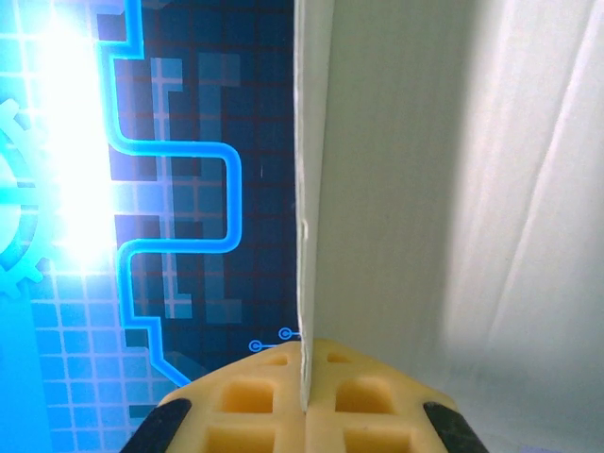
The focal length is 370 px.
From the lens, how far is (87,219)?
0.433m

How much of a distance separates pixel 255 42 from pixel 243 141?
0.106 meters

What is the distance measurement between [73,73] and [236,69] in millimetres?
176

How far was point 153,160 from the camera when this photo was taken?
42.2 cm

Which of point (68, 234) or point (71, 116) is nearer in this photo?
point (71, 116)

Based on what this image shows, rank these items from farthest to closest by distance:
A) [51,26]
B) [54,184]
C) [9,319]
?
[9,319]
[54,184]
[51,26]

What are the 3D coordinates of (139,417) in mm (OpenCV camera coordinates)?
(-225, 264, 502)

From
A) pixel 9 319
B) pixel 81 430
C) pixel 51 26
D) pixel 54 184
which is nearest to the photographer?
pixel 51 26

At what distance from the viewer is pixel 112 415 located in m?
0.499

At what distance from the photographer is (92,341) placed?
471 mm

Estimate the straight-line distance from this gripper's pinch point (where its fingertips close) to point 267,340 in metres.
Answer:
0.411

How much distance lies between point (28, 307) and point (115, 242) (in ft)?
0.471

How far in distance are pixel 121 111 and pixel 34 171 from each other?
123 mm

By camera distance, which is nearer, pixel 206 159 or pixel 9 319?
pixel 206 159

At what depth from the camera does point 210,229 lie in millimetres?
445

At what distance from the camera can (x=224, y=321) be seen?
0.474 meters

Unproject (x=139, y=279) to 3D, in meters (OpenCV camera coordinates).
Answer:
(-0.202, 0.067, 0.454)

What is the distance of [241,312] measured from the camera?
47.3cm

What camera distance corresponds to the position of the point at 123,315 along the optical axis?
1.524 feet

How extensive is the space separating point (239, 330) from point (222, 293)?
56 mm

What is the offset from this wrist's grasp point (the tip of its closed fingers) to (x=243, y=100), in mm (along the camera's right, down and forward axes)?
(-67, -175, 318)

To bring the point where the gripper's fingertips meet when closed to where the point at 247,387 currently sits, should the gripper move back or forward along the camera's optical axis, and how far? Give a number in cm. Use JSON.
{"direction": "back", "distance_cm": 2.3}

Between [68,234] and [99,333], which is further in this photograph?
[99,333]

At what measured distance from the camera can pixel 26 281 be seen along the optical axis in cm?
44.6

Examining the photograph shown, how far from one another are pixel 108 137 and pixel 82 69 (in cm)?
7.4

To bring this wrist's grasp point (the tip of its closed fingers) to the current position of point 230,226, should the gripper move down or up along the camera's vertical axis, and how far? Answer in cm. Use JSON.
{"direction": "up", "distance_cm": 3.4}

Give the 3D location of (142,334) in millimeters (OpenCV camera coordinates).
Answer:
(-207, 140, 472)
